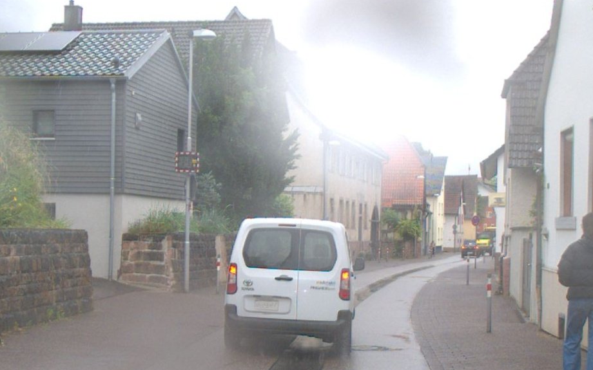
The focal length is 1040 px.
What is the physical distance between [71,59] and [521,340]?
1606cm

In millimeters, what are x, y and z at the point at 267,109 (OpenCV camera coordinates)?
(-996, -2408, 35207)

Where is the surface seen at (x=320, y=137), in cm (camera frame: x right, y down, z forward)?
(127, -244, 5637)

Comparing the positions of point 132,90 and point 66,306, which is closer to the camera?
point 66,306

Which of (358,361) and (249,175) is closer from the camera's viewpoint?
(358,361)

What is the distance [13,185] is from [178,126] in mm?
13372

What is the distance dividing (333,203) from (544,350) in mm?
44460

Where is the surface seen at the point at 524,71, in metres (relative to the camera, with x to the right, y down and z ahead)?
(6.79, -3.23, 31.65)

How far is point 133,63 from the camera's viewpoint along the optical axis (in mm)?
27466

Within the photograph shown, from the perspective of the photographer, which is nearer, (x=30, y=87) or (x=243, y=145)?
(x=30, y=87)

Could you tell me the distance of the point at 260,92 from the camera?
35.1 m

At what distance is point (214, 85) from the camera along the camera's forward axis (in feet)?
114

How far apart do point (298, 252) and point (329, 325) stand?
100cm

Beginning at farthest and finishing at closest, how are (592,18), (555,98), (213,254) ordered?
(213,254) > (555,98) > (592,18)

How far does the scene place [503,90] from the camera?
34280 mm

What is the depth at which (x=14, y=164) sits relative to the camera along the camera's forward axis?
61.9 ft

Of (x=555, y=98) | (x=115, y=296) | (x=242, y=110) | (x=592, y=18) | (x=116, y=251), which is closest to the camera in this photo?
(x=592, y=18)

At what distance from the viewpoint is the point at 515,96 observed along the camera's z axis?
31124 millimetres

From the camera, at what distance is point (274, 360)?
1366 centimetres

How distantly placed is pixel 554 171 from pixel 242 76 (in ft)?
62.2

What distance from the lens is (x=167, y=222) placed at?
89.1 feet

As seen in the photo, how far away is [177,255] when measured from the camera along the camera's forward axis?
85.2 feet

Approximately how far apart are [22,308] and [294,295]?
441 centimetres
